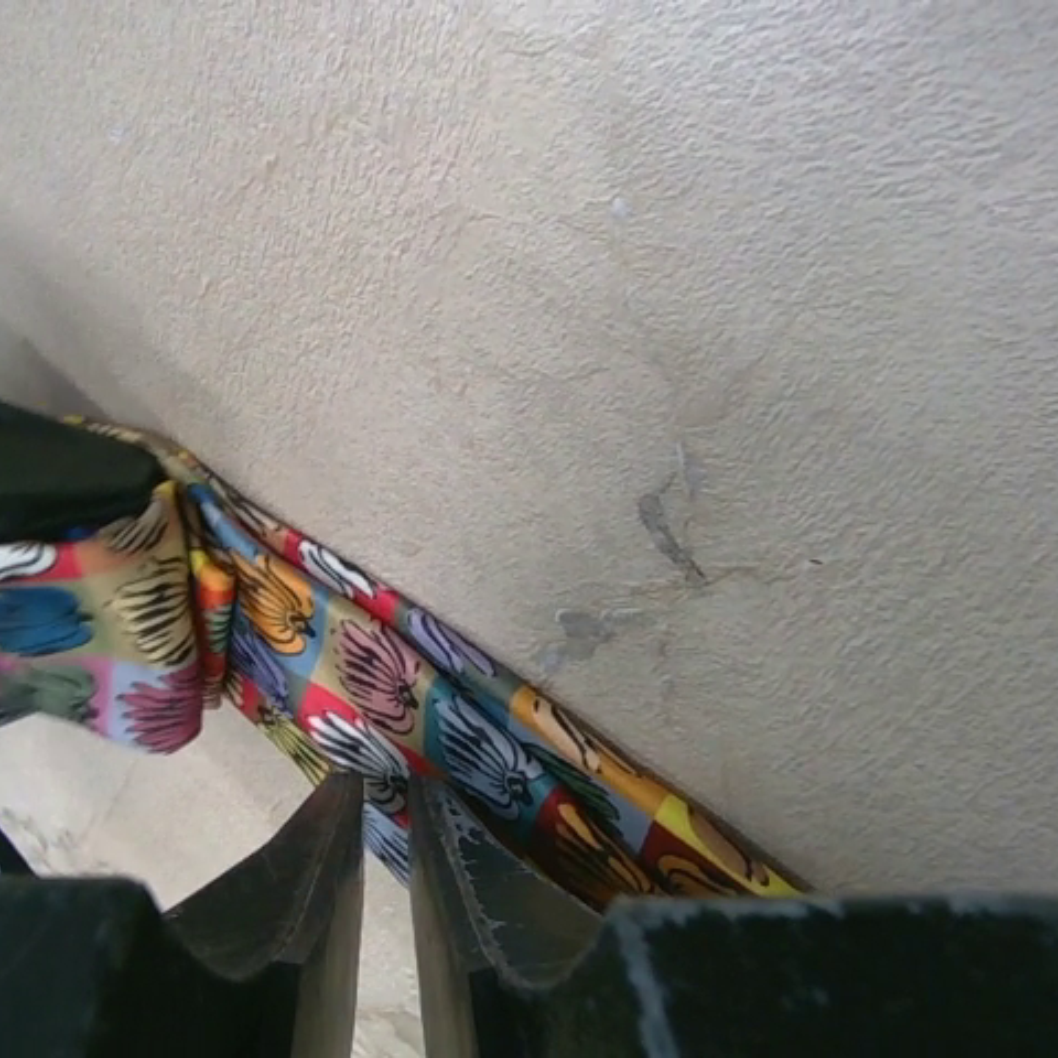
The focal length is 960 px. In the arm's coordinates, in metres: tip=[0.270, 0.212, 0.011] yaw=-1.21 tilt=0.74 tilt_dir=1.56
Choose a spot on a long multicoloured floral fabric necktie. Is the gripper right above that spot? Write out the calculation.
Long multicoloured floral fabric necktie: at (164, 616)
Spot straight below the gripper: (396, 766)
Offset right in the picture ≈ -0.040 m
Offset up in the picture ≈ 0.017 m
Picture right, in the arm's axes = (cos(yaw), sin(yaw)) = (cos(-1.21), sin(-1.21)) = (0.353, -0.936)
Picture up, in the arm's axes = (-sin(yaw), cos(yaw)) = (0.936, 0.353)
Move = offset right × picture right + offset up × picture up = -0.040 × (0.353, -0.936) + 0.017 × (0.936, 0.353) = (0.002, 0.043) m
New position = tip + move = (0.270, 0.212) + (0.002, 0.043) = (0.272, 0.255) m
Length of the move = √(0.002² + 0.043²) = 0.043 m
Lined up (within 0.02 m)? 0.043 ≥ 0.02, so no
